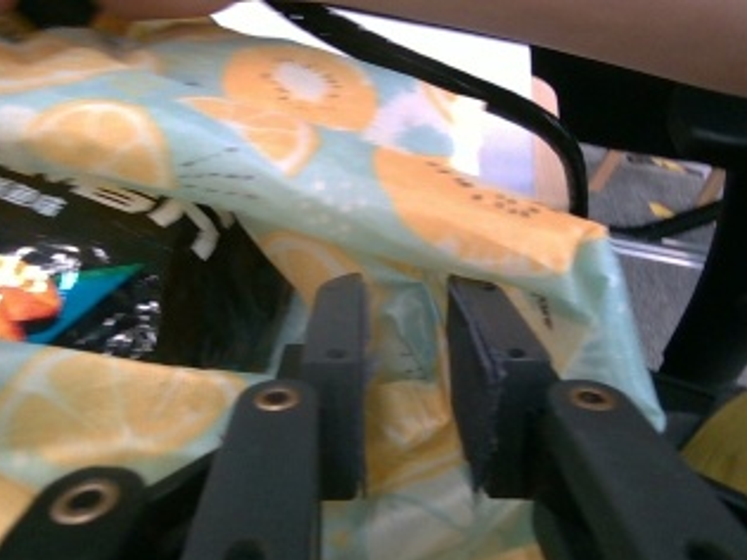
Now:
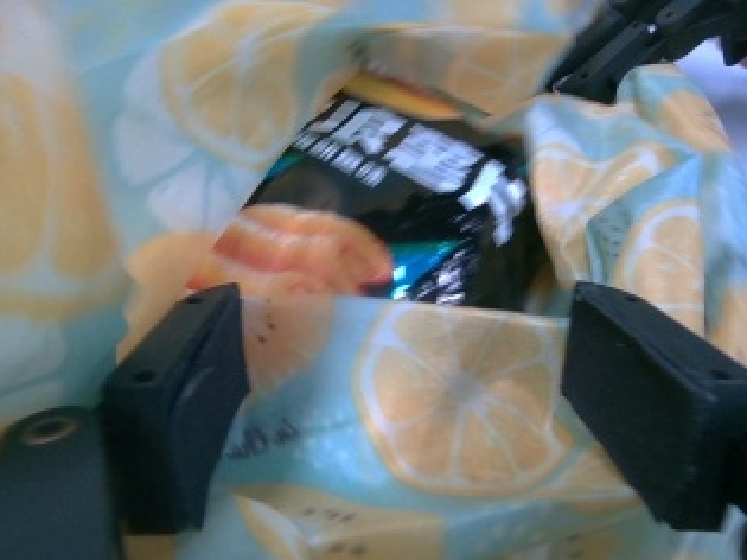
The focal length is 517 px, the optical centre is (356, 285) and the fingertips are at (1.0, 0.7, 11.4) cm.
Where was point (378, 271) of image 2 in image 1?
[39, 306]
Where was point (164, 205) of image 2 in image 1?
out of view
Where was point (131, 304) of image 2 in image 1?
out of view
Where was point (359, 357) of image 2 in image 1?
out of view
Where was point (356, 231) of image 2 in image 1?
[15, 266]
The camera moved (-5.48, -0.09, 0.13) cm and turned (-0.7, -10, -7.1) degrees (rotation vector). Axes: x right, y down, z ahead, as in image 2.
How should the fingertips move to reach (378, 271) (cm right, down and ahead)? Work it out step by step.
Match in image 1: (39, 306)
Lens distortion: small
With the camera's turn undone = (39, 306) rotated by (0.7, 10, 7.1) degrees = (152, 267)
Parallax in x = 152 - 378 = -226 px
Pixels from centre = 152 - 356 = -204 px
Depth = (focal length · move right - pixels from centre · move ahead) / parallax = (517 · (-5.48) - (-204) · 0.13) / (-226) = (-2833.16 - (-26.52)) / (-226) = -2806.64 / (-226) = 12.4 cm
Right of the camera = (x - centre x) · depth / focal length = (378 - 356) · 12.4 / 517 = 0.5 cm
Down from the camera = (y - centre y) · depth / focal length = (271 - 285) · 12.4 / 517 = -0.3 cm
From the fingertips = (right, down, depth) - fingertips = (0.5, -0.3, 12.4) - (1.0, 0.7, 11.4) = (-0.5, -1.0, 1.0) cm
Between the fingers? maybe
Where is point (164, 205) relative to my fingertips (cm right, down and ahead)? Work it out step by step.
Match in image 1: out of view, so can't triangulate
Estimated depth ≈ 9.6 cm
Right of the camera = (x - centre x) · depth / focal length = (164 - 356) · 9.6 / 517 = -3.6 cm
Down from the camera = (y - centre y) · depth / focal length = (205 - 285) · 9.6 / 517 = -1.5 cm
From the fingertips = (right, down, depth) - fingertips = (-3.6, -1.5, 9.6) - (1.0, 0.7, 11.4) = (-4.6, -2.2, -1.8) cm
Between the fingers? no
